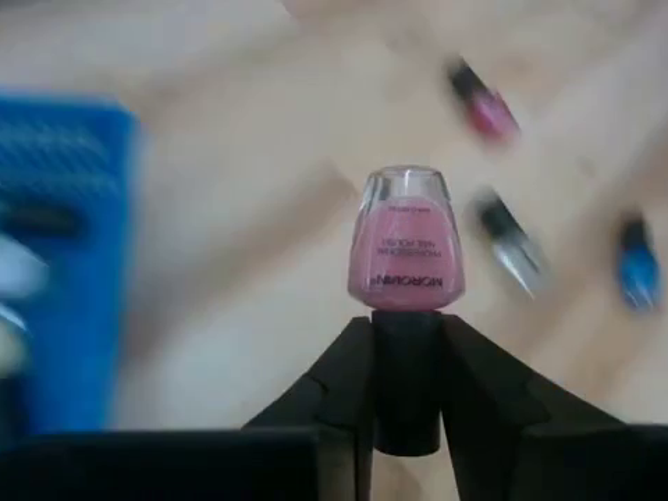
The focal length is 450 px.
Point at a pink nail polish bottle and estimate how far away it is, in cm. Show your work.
Position in the image: (404, 251)
Opposite edges: (404, 311), (414, 168)
Apparent size = sqrt((414 - 404)^2 + (311 - 168)^2) = 143 px
Real size: about 3.2 cm
Depth = focal length * real size / apparent size = 450 * 3.2 / 143 = 10.1 cm
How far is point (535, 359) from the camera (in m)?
0.25
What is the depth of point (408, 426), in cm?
9.3
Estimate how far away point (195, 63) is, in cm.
27.3
